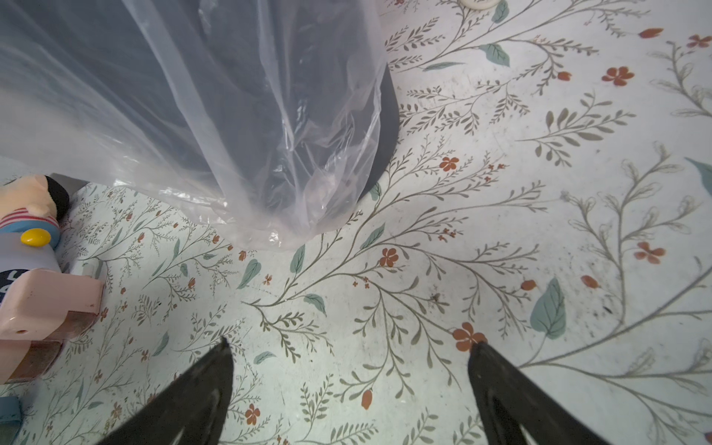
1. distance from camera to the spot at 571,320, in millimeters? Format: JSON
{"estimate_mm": 147}
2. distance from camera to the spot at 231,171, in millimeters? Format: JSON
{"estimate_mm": 143}
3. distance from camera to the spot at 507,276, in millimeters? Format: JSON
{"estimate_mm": 169}
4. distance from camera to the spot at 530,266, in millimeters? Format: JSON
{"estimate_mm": 165}
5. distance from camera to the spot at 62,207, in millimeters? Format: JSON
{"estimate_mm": 544}
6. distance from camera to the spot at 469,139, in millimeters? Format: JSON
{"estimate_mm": 216}
